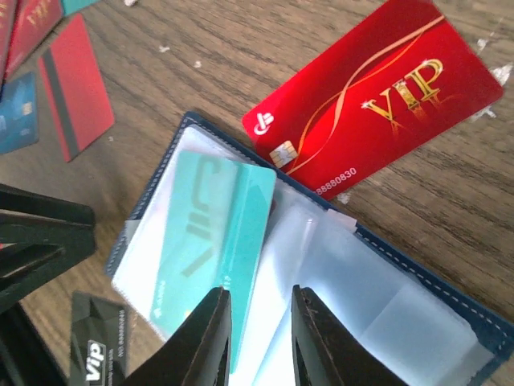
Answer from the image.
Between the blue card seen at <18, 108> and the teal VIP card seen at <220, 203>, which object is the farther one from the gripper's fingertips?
blue card
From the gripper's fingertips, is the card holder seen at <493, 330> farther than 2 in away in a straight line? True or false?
true
